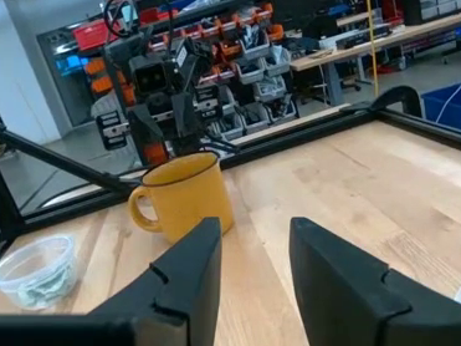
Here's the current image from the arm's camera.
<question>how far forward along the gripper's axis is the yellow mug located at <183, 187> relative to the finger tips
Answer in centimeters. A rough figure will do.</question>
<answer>35 cm</answer>
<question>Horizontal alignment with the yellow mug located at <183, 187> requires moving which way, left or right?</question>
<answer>left</answer>
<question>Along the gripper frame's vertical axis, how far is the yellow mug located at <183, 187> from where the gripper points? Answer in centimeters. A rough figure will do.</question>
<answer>down: 14 cm</answer>
